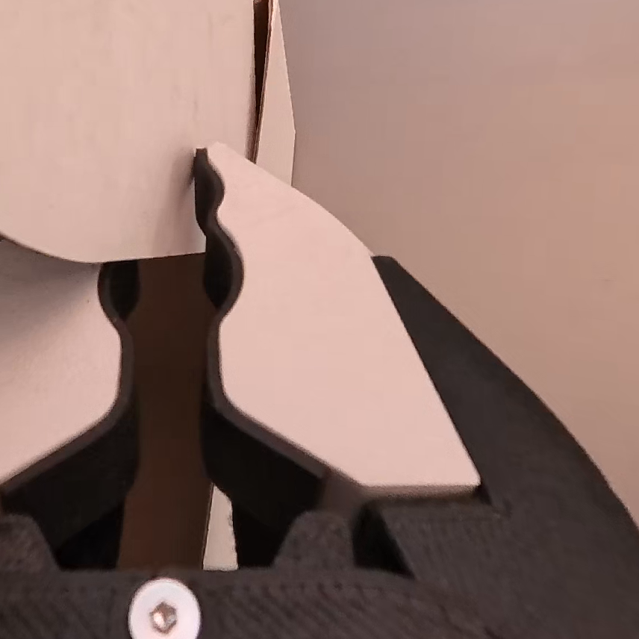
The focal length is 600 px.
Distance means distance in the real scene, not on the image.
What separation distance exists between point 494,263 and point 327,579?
243mm

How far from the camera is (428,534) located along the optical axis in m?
0.07

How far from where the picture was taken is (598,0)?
324 mm

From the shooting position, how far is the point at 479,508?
0.07 metres

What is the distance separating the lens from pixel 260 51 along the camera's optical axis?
0.640ft

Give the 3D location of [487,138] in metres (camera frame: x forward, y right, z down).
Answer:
(0.305, 0.076, -0.091)

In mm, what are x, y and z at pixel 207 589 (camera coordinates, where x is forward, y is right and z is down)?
(57, -11, 22)

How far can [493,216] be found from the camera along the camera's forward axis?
0.29 meters

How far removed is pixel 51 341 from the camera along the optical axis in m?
0.08

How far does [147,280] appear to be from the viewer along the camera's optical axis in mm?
288

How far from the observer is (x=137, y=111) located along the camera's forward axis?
0.341ft

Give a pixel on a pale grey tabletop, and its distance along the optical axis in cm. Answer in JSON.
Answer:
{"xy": [582, 182], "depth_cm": 29.5}
